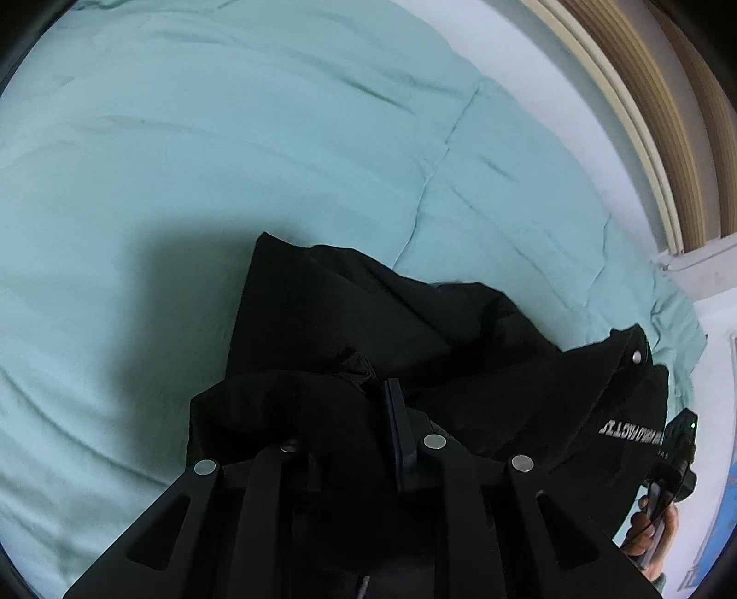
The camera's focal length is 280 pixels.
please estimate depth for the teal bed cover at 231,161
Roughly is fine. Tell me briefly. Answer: Somewhere near 15 cm.
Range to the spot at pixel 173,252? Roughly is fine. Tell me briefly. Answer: 13 cm or so.
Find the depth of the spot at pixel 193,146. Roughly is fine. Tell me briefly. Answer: I'd estimate 14 cm.
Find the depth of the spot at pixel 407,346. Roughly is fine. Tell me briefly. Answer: It's about 18 cm away.
